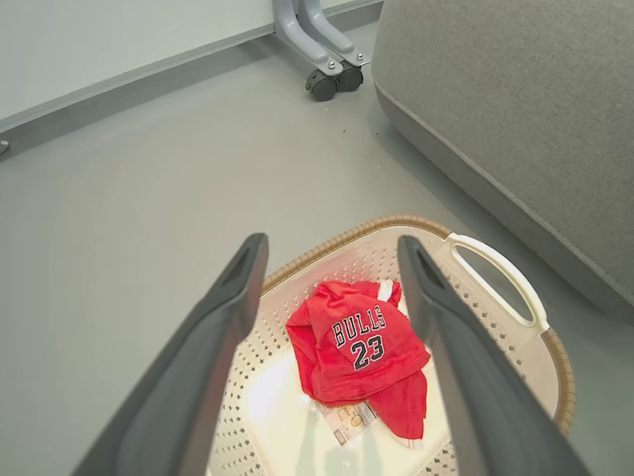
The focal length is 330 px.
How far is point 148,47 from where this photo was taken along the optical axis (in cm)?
55.7

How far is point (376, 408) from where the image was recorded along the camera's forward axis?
35.8 cm

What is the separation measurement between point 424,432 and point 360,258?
0.208m

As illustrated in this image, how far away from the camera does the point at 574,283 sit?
39.9cm

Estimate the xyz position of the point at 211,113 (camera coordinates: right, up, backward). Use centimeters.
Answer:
(-20.4, 24.2, -62.5)

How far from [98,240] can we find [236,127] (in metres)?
0.301

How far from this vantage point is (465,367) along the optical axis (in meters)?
0.067

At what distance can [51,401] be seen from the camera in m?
0.377

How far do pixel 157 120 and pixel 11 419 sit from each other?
1.643 feet

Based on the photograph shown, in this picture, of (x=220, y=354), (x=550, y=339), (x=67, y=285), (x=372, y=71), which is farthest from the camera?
(x=372, y=71)

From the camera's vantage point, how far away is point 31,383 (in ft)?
1.265

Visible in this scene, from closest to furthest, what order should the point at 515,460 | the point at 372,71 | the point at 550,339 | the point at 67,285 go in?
the point at 515,460 → the point at 550,339 → the point at 67,285 → the point at 372,71

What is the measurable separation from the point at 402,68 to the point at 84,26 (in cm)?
48.9

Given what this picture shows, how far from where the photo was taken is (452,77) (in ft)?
1.233

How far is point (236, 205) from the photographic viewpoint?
0.517m

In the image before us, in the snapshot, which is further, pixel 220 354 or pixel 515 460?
pixel 220 354

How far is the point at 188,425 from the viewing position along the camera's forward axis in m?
0.057

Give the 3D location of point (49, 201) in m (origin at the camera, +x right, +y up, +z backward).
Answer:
(-0.429, 0.058, -0.516)

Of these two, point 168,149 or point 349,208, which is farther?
point 168,149

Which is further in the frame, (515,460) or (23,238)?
(23,238)

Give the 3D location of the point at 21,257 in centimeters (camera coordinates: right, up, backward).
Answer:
(-42.9, -2.9, -46.6)

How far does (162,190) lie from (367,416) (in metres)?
0.445

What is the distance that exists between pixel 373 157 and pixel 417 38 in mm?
212
